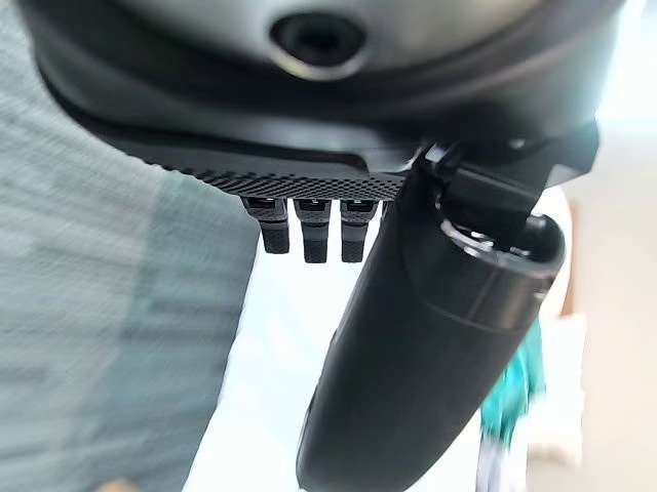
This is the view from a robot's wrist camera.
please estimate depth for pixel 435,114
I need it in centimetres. 4.7 centimetres
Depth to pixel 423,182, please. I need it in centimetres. 6.2 centimetres
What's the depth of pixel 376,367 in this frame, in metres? 0.074 metres
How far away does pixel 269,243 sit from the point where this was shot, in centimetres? 18.4 centimetres
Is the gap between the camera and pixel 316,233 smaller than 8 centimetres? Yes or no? no
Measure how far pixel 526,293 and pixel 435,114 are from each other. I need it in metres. 0.038 metres
